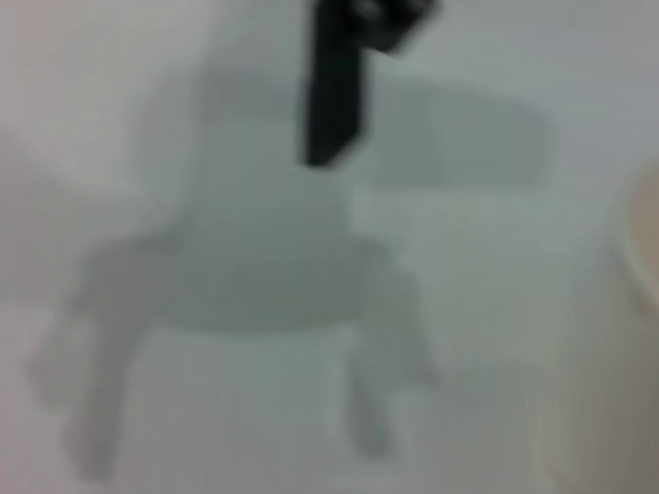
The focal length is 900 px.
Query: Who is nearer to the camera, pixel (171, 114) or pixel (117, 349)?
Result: pixel (117, 349)
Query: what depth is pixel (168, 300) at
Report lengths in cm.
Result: approx. 27.4 cm
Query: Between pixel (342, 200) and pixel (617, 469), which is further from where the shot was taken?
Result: pixel (342, 200)
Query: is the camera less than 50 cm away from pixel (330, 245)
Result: yes
